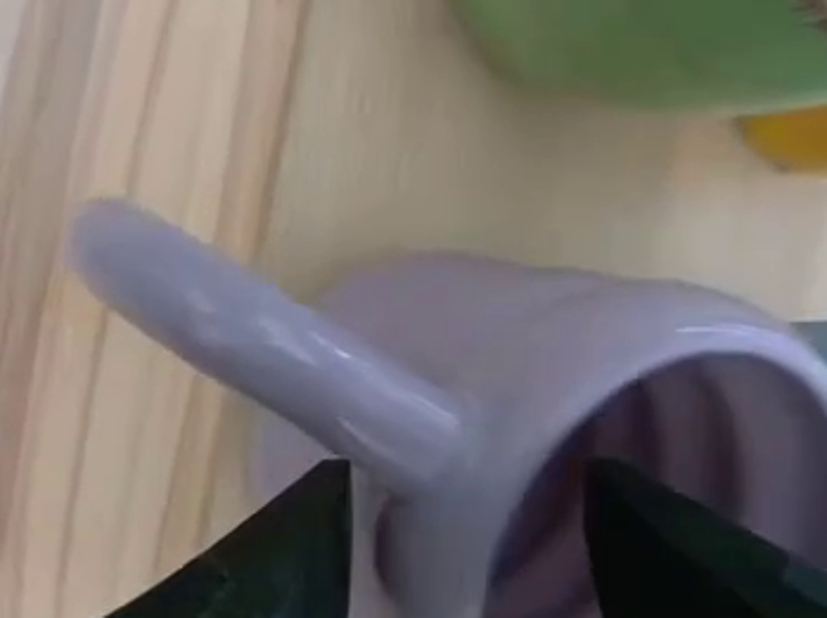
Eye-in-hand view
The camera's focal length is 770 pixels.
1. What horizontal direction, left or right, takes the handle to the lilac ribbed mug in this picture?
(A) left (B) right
(B) right
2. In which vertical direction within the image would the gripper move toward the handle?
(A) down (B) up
(B) up
